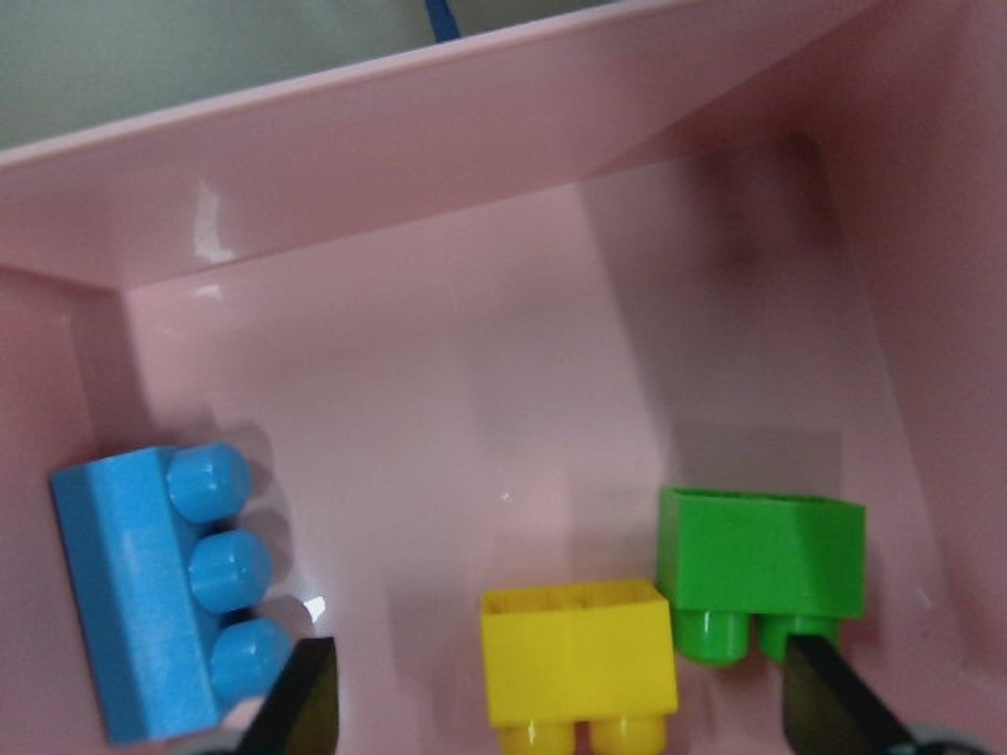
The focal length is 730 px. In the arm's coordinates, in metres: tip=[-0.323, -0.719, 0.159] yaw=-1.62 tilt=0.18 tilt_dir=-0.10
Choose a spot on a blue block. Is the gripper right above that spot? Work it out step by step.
Blue block: at (162, 581)
Going straight down, the gripper lands at: (542, 557)
Error right in the image ≈ -0.124 m
Error up in the image ≈ 0.001 m
Image right, in the arm's axes = (cos(yaw), sin(yaw)) = (cos(-1.62), sin(-1.62)) = (-0.049, -0.999)
Image up, in the arm's axes = (-sin(yaw), cos(yaw)) = (0.999, -0.049)
Move = error right * image right + error up * image up = -0.124 * (-0.049, -0.999) + 0.001 * (0.999, -0.049) = (0.007, 0.124) m
New position = tip + move = (-0.323, -0.719) + (0.007, 0.124) = (-0.316, -0.595) m
Distance to move = sqrt(0.007^2 + 0.124^2) = 0.124 m
Lined up (within 0.02 m)? 0.124 >= 0.02, so no
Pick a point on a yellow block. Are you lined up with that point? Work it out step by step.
Yellow block: at (571, 651)
Going straight down, the gripper lands at: (542, 557)
Error right in the image ≈ 0.007 m
Error up in the image ≈ -0.023 m
Image right, in the arm's axes = (cos(yaw), sin(yaw)) = (cos(-1.62), sin(-1.62)) = (-0.049, -0.999)
Image up, in the arm's axes = (-sin(yaw), cos(yaw)) = (0.999, -0.049)
Move = error right * image right + error up * image up = 0.007 * (-0.049, -0.999) + (-0.023) * (0.999, -0.049) = (-0.023, -0.006) m
New position = tip + move = (-0.323, -0.719) + (-0.023, -0.006) = (-0.346, -0.725) m
Distance to move = sqrt((-0.023)^2 + (-0.006)^2) = 0.024 m
Lined up (within 0.02 m)? 0.024 >= 0.02, so no
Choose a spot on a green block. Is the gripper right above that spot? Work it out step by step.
Green block: at (778, 559)
Going straight down, the gripper lands at: (542, 557)
Error right in the image ≈ 0.071 m
Error up in the image ≈ 0.004 m
Image right, in the arm's axes = (cos(yaw), sin(yaw)) = (cos(-1.62), sin(-1.62)) = (-0.049, -0.999)
Image up, in the arm's axes = (-sin(yaw), cos(yaw)) = (0.999, -0.049)
Move = error right * image right + error up * image up = 0.071 * (-0.049, -0.999) + 0.004 * (0.999, -0.049) = (0.001, -0.071) m
New position = tip + move = (-0.323, -0.719) + (0.001, -0.071) = (-0.322, -0.790) m
Distance to move = sqrt(0.001^2 + (-0.071)^2) = 0.071 m
Lined up (within 0.02 m)? 0.071 >= 0.02, so no
